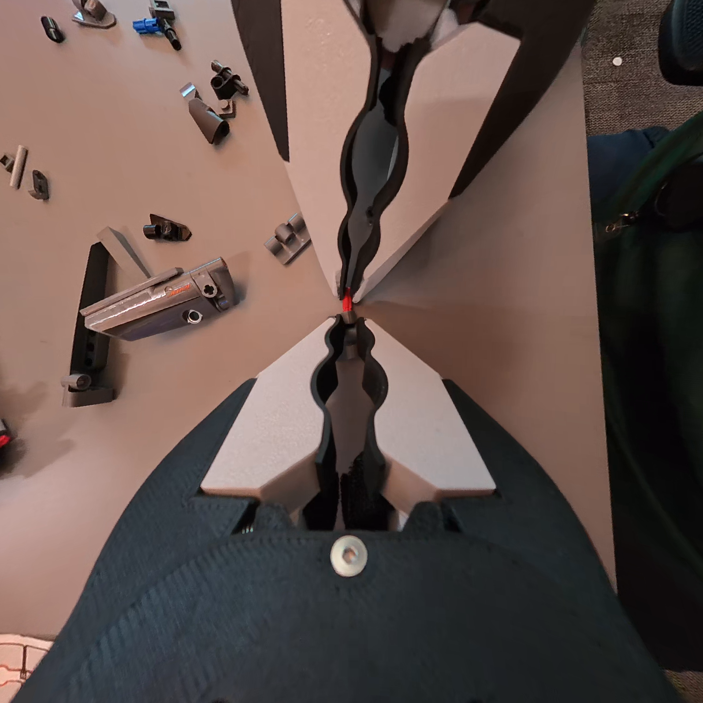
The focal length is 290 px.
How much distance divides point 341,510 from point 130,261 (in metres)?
0.171

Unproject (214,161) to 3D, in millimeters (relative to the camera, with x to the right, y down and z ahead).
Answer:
(-76, -105, 163)

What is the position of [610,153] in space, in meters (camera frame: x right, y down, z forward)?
(0.207, -0.158, 0.236)

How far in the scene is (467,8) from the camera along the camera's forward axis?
8.1 cm

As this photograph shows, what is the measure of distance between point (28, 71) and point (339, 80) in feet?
0.723

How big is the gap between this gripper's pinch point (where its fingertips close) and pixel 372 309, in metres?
0.013

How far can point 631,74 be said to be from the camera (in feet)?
2.890

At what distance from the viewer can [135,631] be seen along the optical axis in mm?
41

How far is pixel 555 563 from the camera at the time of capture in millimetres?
52

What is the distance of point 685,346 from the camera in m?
0.126

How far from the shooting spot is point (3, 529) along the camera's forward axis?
162mm

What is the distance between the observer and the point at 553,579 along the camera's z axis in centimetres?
5.0

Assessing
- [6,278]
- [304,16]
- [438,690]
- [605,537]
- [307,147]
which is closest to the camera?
[438,690]

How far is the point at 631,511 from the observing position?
176 mm

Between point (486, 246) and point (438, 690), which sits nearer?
point (438, 690)

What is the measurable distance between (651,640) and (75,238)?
0.461 m

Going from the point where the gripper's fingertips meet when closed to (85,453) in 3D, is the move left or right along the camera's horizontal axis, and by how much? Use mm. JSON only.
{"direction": "left", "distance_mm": 145}

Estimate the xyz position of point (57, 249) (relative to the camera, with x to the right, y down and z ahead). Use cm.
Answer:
(-16.6, -5.7, 16.6)

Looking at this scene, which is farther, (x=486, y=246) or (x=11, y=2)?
(x=11, y=2)

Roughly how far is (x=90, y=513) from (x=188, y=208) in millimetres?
174

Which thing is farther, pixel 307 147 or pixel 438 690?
pixel 307 147

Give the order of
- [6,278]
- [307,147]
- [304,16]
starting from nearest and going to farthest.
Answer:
1. [304,16]
2. [307,147]
3. [6,278]

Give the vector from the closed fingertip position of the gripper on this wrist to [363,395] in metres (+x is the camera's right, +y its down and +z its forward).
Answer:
(0.006, 0.038, 0.002)

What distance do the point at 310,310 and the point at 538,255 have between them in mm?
121

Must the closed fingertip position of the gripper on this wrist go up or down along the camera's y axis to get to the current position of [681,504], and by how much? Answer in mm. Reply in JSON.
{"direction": "down", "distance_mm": 90}

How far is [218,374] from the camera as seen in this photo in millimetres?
158

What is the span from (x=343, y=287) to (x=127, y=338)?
0.109m
